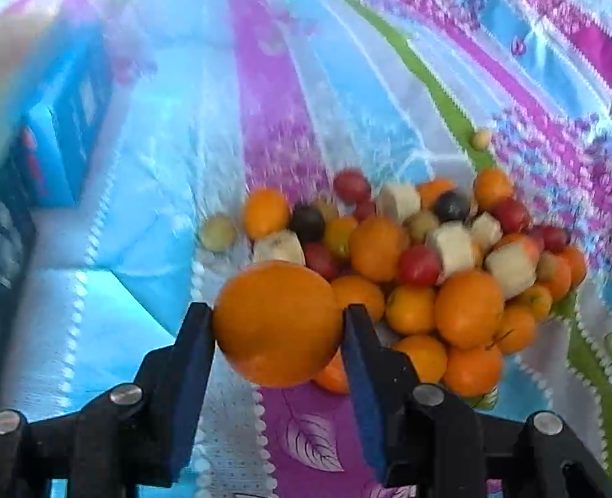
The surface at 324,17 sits 62.2cm from the camera.
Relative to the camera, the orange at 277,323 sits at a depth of 10.7cm.
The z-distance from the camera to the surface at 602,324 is 29.6cm.
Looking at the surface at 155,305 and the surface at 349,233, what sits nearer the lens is the surface at 155,305.
